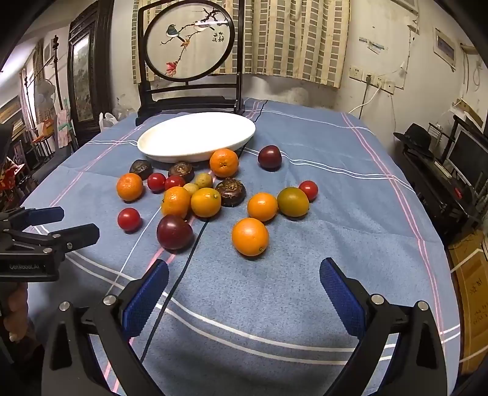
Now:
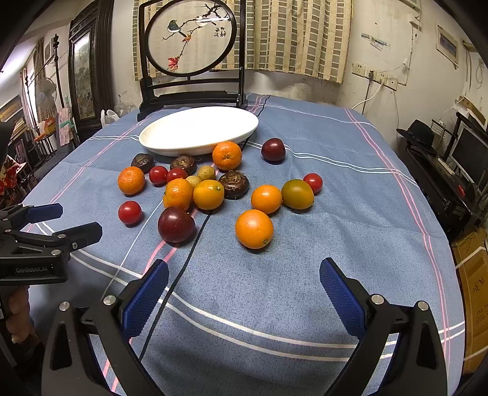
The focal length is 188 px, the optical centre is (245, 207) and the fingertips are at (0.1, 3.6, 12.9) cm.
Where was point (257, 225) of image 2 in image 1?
[253, 233]
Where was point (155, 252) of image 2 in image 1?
[154, 259]
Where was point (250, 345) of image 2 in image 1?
[246, 349]
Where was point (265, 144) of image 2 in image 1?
[262, 152]
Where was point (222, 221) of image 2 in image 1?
[218, 229]
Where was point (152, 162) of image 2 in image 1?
[151, 168]
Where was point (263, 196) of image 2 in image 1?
[259, 204]
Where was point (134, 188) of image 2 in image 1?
[133, 194]
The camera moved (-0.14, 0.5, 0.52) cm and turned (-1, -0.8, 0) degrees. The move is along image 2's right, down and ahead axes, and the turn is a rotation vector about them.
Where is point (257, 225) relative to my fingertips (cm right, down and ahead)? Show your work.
Same point in image 1: (253, 233)
Lens distortion: small
Without the rotation = (253, 233) rotated by (1, 0.8, 0) degrees = (256, 230)
Disparity in y = 230 - 225 = 5 px, too small to triangulate
Depth: about 17.5 cm
Right of the camera = (x - centre x) * depth / focal length = (257 - 245) * 17.5 / 188 = 1.1 cm
Down from the camera = (y - centre y) * depth / focal length = (225 - 207) * 17.5 / 188 = 1.7 cm
Offset = (right, down, depth) - fingertips = (1.1, 1.7, 17.5) - (0.1, 3.6, 12.9) = (1.0, -1.9, 4.6) cm
Between the fingers? no
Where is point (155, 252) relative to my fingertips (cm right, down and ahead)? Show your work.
Same point in image 1: (154, 259)
Lens distortion: too large to triangulate
Depth: about 17.4 cm
Right of the camera: about -9.2 cm
Down from the camera: about 4.7 cm
Offset = (right, down, depth) - fingertips = (-9.2, 4.7, 17.4) - (0.1, 3.6, 12.9) = (-9.3, 1.1, 4.5) cm
Between the fingers? no
